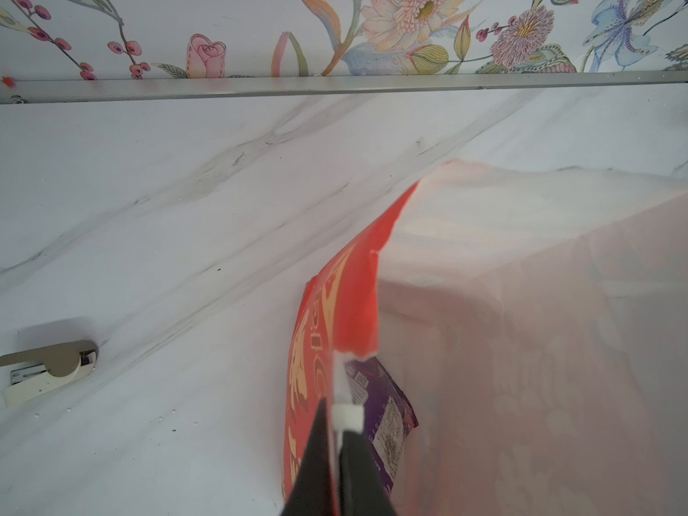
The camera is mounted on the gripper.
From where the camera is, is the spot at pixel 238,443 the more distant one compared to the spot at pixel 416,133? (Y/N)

N

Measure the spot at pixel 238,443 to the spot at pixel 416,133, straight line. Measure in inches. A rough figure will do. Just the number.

16

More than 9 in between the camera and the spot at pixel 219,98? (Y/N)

Y

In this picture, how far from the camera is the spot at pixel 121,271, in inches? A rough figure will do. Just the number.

11

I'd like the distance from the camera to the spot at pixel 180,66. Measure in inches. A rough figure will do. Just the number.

14

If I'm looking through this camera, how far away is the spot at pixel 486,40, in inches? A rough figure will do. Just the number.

16

